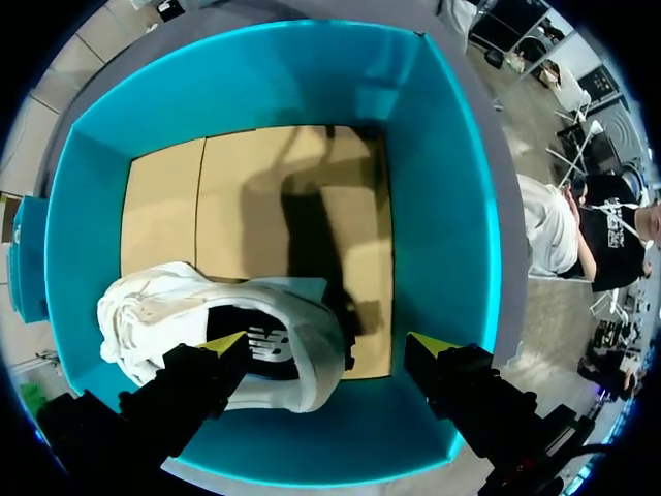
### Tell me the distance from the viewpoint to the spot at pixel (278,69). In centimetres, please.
about 12.8 cm

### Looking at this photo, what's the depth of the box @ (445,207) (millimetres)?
about 120 mm

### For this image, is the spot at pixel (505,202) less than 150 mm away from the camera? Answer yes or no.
no

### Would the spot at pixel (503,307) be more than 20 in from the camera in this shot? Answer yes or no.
no

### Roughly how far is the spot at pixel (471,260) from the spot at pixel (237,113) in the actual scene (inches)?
about 9.5 in

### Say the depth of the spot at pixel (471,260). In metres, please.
about 0.097 m

